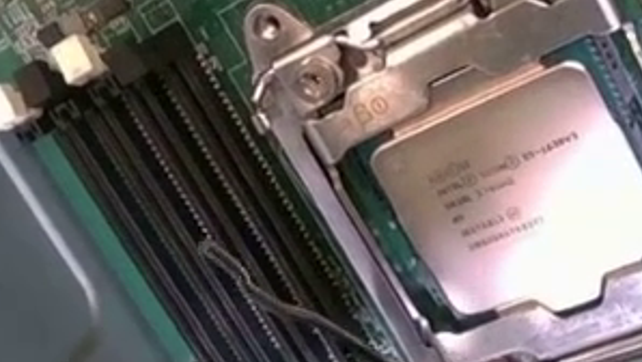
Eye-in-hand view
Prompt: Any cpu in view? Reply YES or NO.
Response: YES

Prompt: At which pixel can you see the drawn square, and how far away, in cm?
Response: not in frame

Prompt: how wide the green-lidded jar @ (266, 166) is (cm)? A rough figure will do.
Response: not in view

